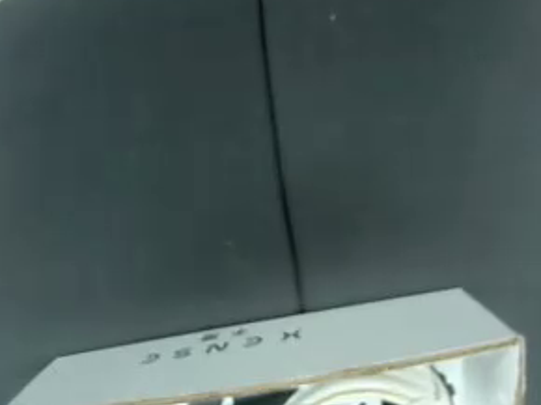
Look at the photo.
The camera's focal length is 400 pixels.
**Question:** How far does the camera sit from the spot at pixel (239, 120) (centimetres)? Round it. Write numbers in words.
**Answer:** twenty-nine centimetres

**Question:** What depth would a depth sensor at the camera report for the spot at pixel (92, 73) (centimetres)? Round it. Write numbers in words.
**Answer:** thirty centimetres

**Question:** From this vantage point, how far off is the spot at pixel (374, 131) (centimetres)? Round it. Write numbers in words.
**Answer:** twenty-eight centimetres

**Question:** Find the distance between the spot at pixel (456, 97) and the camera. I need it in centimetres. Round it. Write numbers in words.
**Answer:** twenty-seven centimetres

